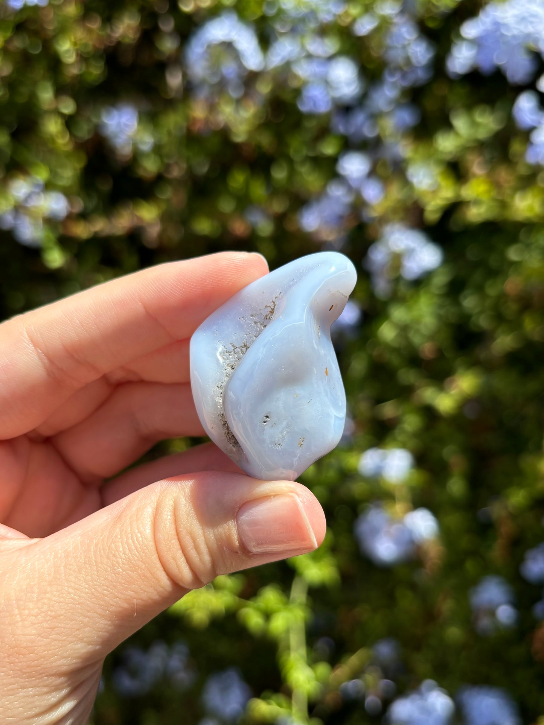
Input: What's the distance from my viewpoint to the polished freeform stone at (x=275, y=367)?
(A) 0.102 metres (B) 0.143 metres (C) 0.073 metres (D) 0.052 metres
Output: (B) 0.143 metres
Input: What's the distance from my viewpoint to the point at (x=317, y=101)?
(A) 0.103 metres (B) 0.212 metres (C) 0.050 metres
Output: (B) 0.212 metres
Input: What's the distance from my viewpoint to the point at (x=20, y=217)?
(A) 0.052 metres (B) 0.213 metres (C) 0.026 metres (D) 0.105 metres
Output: (B) 0.213 metres
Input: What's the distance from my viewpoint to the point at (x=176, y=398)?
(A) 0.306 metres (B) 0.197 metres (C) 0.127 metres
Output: (B) 0.197 metres
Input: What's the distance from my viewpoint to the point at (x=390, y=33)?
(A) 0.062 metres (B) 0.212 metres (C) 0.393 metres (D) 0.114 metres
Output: (B) 0.212 metres
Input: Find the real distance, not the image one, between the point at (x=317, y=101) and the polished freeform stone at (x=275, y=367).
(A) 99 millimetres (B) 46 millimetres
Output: (A) 99 millimetres
